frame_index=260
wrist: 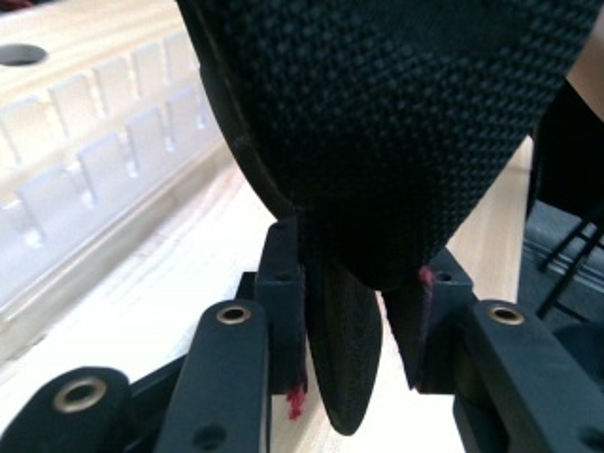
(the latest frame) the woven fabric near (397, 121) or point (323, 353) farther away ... Point (323, 353).
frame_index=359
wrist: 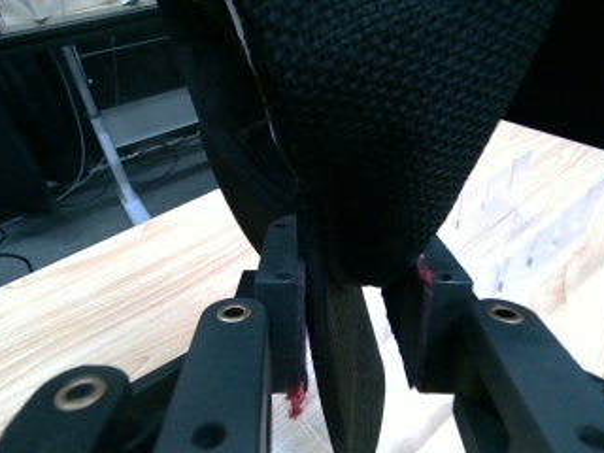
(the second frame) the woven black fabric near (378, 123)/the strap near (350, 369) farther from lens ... The strap.
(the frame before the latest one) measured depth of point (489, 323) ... 6.7 centimetres.
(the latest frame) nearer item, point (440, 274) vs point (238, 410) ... Point (238, 410).
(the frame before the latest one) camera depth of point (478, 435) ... 6.5 centimetres.
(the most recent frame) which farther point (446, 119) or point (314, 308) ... Point (314, 308).
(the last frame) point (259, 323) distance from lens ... 6.8 centimetres.
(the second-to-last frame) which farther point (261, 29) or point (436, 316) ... Point (436, 316).
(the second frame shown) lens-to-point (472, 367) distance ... 7.1 centimetres.
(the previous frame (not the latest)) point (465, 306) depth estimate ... 7.5 centimetres.
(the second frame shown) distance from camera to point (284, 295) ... 7.5 centimetres.
